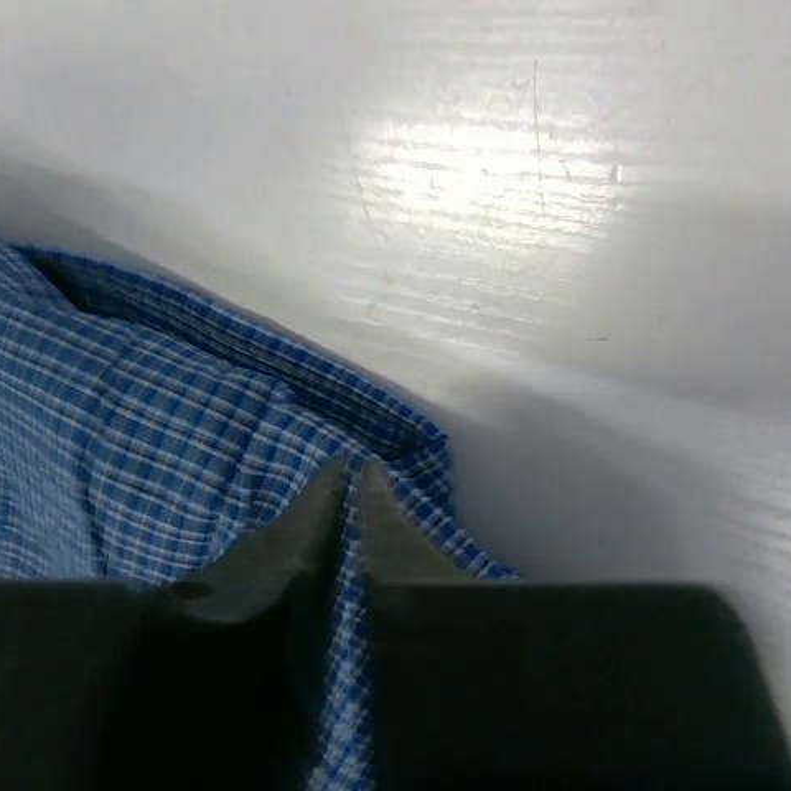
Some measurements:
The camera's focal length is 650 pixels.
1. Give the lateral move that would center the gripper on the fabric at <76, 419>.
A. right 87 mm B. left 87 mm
B. left 87 mm
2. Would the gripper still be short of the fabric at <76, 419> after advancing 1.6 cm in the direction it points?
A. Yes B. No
A. Yes
